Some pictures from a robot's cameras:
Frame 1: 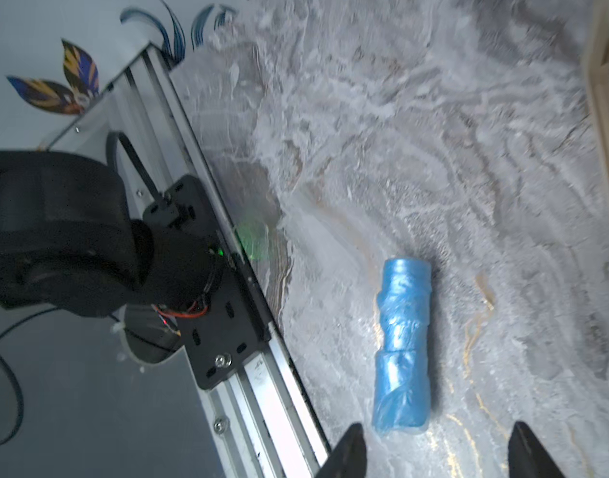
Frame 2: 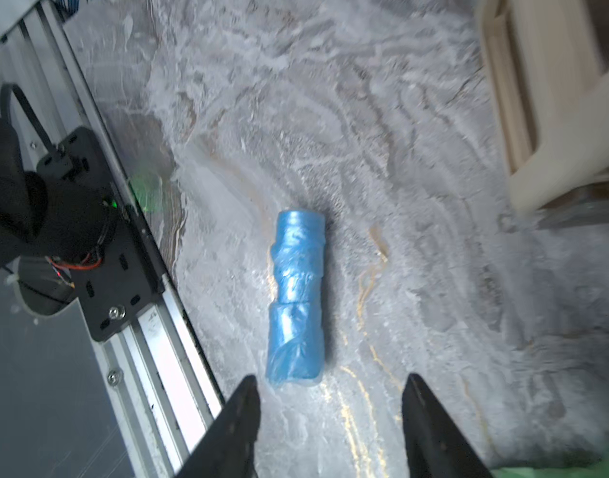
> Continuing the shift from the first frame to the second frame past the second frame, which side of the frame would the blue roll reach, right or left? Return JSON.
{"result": "left"}
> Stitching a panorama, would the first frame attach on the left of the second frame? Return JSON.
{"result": "yes"}
